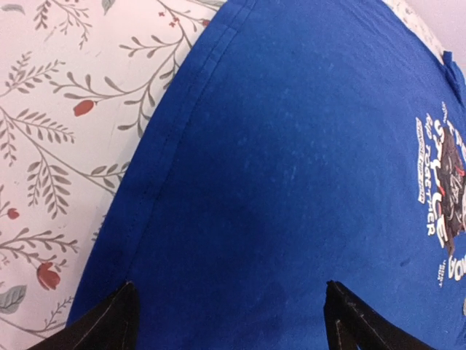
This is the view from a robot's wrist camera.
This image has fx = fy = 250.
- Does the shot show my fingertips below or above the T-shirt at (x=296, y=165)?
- The fingertips appear below the T-shirt at (x=296, y=165) in the shot.
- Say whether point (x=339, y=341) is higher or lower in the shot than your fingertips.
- Point (x=339, y=341) is lower in the shot.
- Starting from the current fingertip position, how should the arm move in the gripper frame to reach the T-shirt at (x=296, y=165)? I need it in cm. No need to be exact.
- Looks like 4 centimetres right, 3 centimetres up and 6 centimetres forward.
